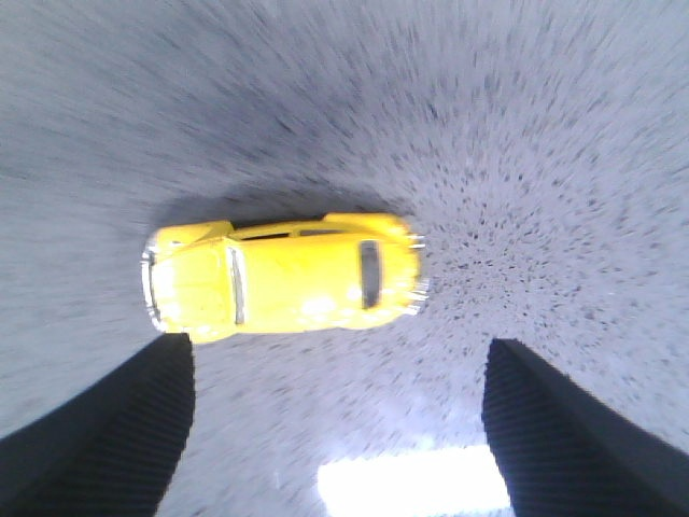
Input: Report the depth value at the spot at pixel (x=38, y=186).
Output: Looks like 0.239 m.
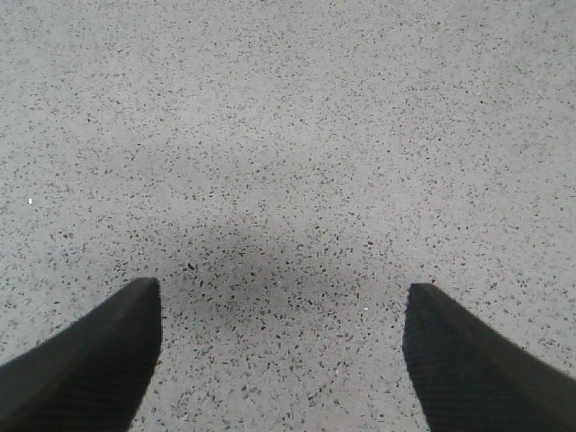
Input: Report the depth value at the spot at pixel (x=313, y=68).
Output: Looks like 0.361 m.
